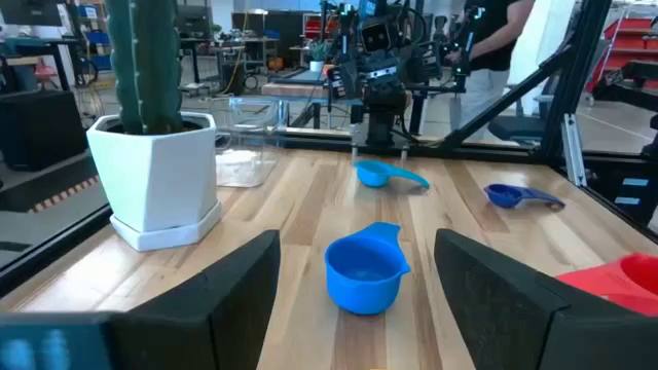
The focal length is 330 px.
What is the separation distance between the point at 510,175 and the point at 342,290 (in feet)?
1.653

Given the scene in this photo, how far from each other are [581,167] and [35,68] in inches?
197.84

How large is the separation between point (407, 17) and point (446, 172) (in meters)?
0.294

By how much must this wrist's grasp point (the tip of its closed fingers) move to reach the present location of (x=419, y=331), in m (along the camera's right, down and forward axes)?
(0.069, 0.109, 0.186)

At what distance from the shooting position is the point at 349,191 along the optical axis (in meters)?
0.559

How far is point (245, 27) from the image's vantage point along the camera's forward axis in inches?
161.53

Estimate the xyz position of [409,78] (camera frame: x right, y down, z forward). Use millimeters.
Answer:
(123, -171, 519)

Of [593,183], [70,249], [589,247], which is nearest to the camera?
[70,249]

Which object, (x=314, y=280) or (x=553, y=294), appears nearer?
(x=553, y=294)

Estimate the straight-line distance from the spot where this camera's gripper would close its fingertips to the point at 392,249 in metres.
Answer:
0.234

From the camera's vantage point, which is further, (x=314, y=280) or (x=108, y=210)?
(x=108, y=210)

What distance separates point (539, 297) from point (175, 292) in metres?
0.070

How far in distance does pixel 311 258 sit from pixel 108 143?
246 millimetres

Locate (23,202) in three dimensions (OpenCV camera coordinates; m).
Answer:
(-2.141, 0.106, 2.291)

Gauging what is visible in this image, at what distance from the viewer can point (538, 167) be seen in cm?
69.7

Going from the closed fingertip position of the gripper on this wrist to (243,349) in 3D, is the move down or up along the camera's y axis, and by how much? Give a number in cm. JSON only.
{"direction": "down", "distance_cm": 1.7}

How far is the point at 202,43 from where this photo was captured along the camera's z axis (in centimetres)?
393.2

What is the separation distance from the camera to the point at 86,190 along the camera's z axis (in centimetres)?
249.2

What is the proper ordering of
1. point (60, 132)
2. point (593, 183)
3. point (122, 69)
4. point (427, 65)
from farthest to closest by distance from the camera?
point (60, 132)
point (593, 183)
point (427, 65)
point (122, 69)

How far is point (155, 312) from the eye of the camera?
0.184 ft

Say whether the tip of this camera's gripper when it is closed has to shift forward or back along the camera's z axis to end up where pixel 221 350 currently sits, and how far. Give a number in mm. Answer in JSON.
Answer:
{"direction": "back", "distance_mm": 46}

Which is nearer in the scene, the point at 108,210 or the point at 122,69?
the point at 122,69

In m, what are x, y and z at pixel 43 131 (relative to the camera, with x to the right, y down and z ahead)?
(-2.452, -0.484, 2.810)

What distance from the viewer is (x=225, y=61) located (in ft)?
13.594

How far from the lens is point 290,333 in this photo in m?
0.289

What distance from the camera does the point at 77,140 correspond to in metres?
3.145

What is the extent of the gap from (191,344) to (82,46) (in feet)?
17.831
